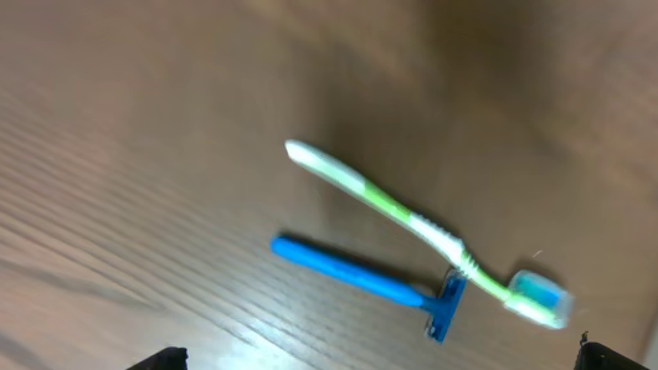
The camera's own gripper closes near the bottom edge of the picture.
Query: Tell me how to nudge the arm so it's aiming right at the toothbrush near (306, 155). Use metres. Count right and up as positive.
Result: [-0.04, 0.01]
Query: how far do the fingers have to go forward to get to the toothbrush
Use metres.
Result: 0.16
